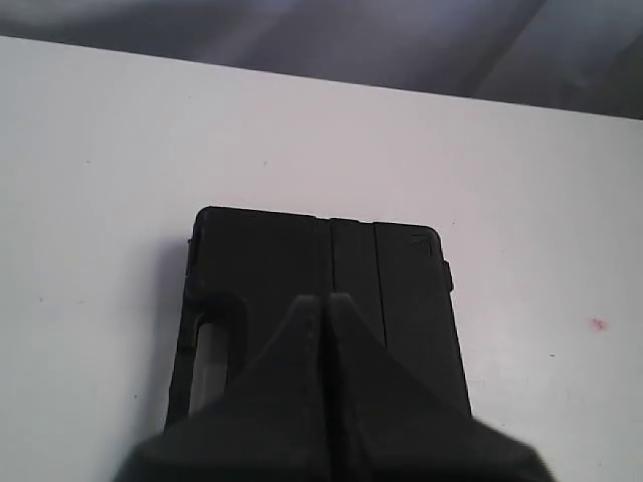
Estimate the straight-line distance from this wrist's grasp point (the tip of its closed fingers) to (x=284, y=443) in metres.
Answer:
0.063

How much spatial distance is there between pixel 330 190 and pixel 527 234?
8.61 inches

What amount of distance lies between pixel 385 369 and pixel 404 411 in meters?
0.014

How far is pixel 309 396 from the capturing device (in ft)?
0.239

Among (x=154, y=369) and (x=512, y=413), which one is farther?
(x=512, y=413)

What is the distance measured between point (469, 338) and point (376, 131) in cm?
25.1

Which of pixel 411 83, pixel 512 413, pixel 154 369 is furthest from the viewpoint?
pixel 411 83

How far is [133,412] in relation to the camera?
0.372 metres

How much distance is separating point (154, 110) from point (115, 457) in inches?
13.00

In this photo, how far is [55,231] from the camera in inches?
17.05

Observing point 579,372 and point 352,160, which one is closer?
point 579,372

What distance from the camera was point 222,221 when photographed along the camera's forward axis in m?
0.405

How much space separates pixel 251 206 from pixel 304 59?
1.308 feet

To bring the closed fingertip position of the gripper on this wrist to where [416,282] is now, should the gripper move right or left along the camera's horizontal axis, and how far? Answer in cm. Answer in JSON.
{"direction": "right", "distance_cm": 7.9}

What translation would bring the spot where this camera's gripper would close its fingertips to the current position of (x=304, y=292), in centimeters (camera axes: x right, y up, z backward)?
(-1.3, -2.6, -26.6)

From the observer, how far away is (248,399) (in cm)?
7.1

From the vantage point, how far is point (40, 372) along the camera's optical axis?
37.4 cm

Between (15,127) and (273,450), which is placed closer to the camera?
(273,450)

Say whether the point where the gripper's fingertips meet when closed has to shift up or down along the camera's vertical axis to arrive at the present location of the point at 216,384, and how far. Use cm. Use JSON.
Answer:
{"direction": "down", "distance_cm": 9.9}

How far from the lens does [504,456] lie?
0.177 feet

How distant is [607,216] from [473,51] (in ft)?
1.165

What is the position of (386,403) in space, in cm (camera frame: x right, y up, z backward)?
(0.9, -2.6, -7.0)

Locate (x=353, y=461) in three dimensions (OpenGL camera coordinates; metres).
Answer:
(0.004, -0.027, -0.056)

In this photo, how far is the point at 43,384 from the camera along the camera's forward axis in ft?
1.216

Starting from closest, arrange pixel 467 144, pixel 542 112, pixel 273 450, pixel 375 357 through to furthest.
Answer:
pixel 273 450
pixel 375 357
pixel 467 144
pixel 542 112

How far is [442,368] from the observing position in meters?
0.378

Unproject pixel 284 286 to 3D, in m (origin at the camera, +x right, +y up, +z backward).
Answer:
(-0.027, -0.053, -0.385)
